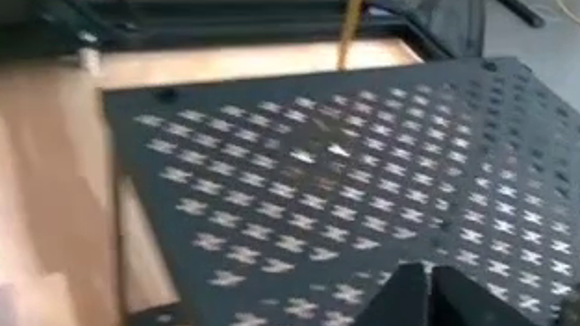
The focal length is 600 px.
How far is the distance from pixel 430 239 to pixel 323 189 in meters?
0.042

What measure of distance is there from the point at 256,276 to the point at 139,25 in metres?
0.410

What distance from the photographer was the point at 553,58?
283.4cm

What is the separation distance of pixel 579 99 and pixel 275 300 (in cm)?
272.1

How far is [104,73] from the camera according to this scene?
498mm

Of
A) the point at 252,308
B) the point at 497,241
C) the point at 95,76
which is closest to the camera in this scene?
the point at 252,308

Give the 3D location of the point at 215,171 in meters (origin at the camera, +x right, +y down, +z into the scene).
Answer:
(-0.025, 0.003, 0.215)

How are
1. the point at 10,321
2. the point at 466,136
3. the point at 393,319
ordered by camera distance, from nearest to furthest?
the point at 393,319
the point at 466,136
the point at 10,321

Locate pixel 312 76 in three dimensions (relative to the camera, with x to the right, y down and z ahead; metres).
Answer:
(0.011, -0.039, 0.279)

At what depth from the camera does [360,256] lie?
7.53 inches

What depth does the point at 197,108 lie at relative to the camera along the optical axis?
9.61 inches

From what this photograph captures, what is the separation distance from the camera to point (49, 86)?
474 mm

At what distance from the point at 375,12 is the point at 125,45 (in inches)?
10.28

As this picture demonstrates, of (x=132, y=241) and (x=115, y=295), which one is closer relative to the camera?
(x=115, y=295)

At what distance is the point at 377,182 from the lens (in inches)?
8.77

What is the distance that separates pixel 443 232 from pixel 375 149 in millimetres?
49

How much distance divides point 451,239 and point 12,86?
0.375 metres

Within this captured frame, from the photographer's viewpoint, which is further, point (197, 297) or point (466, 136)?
point (466, 136)

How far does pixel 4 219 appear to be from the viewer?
1.203ft

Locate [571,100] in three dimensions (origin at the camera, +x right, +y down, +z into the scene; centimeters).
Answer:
(124.4, -27.7, 251.3)

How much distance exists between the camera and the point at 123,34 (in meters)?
0.521

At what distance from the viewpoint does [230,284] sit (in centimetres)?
17.6

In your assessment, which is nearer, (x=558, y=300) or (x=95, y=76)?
(x=558, y=300)
